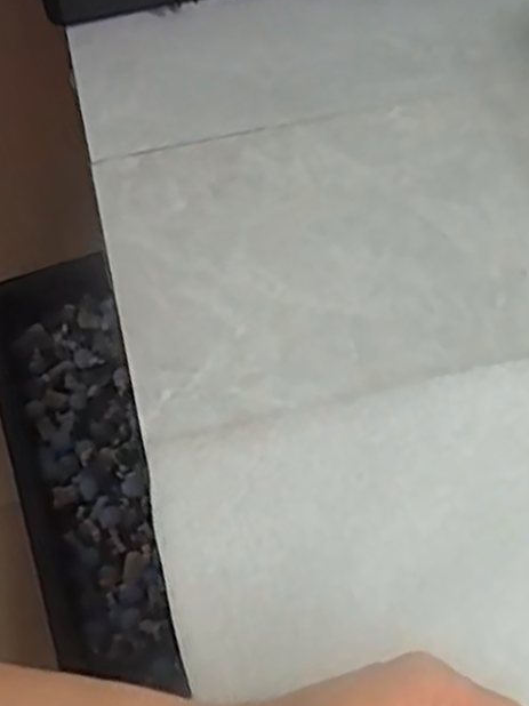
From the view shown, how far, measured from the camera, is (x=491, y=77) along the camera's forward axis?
486 mm

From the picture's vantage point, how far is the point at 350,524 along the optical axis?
345 mm

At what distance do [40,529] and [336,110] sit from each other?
0.75 meters

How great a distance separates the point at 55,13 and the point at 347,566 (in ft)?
1.18

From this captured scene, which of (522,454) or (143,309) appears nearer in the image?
(522,454)

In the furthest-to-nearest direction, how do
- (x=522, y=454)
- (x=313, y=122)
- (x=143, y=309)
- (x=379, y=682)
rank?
(x=313, y=122) > (x=143, y=309) > (x=522, y=454) > (x=379, y=682)

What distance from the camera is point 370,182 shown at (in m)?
0.45

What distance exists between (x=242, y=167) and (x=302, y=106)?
0.05m

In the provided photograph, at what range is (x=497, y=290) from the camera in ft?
1.33

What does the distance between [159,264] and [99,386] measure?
0.80 meters

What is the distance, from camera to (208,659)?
320 millimetres

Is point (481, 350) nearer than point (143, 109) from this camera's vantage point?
Yes

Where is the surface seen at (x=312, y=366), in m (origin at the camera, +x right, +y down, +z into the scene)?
(0.021, 0.005, 0.387)

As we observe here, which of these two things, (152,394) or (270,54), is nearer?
(152,394)

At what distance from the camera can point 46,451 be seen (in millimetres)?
1118

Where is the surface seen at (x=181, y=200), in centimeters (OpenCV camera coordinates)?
(-4.1, -7.6, 44.1)

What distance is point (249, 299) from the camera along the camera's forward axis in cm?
40.9

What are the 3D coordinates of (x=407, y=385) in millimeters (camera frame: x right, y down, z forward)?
(60, 13, 379)

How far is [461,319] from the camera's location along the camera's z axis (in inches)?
15.74

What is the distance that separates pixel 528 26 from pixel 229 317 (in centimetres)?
26.3

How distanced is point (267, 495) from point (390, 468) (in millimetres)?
49

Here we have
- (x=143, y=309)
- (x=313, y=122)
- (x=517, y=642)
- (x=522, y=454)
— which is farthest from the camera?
(x=313, y=122)

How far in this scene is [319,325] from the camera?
40.0 centimetres
